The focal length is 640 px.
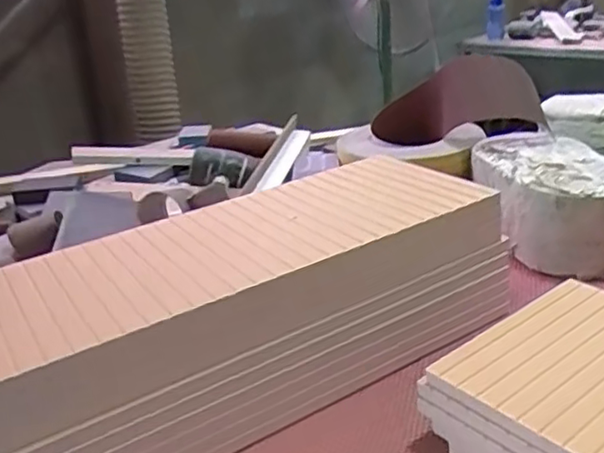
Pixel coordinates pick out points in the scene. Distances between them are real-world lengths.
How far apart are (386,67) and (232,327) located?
1.779 meters

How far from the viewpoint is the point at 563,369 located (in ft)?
1.746

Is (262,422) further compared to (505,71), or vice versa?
(505,71)

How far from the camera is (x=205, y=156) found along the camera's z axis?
3.377ft

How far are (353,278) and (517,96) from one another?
62.5 cm

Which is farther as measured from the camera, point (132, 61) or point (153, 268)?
point (132, 61)

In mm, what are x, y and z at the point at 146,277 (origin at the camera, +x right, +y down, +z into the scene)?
(-146, 48, 615)

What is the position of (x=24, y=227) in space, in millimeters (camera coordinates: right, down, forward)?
(-362, 2, 861)

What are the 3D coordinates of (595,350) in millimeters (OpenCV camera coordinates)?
(256, 109, 550)

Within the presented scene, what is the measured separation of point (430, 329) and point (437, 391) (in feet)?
0.489

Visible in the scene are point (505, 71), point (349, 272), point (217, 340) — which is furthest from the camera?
point (505, 71)

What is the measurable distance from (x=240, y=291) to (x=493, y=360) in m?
0.228

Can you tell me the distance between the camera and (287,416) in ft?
2.017

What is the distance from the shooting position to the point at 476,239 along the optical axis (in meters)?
0.691

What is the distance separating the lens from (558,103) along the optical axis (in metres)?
1.914

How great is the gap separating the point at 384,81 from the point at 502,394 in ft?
6.104

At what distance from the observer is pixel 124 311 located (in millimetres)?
552

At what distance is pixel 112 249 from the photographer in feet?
2.212

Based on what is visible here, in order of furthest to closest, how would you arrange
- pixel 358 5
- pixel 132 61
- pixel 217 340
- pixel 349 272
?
pixel 358 5 > pixel 132 61 > pixel 349 272 > pixel 217 340

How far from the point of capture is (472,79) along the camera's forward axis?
3.417ft

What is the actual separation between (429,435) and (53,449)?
1.030 ft

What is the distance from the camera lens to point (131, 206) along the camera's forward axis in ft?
2.688
